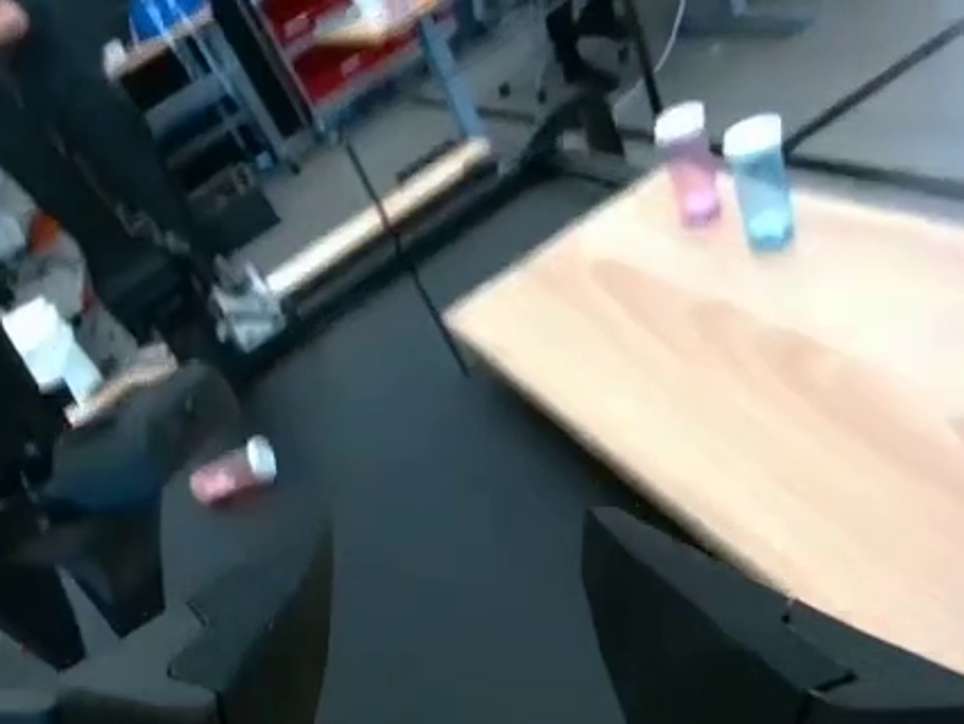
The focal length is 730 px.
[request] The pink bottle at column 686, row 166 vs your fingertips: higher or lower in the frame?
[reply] Higher.
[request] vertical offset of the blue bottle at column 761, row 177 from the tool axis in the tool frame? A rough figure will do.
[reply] 37 millimetres up.
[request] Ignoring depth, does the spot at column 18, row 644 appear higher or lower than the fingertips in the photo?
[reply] Lower.
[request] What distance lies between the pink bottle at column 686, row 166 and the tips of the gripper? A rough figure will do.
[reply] 388 millimetres.
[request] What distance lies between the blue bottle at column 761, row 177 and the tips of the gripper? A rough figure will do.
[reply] 348 millimetres.
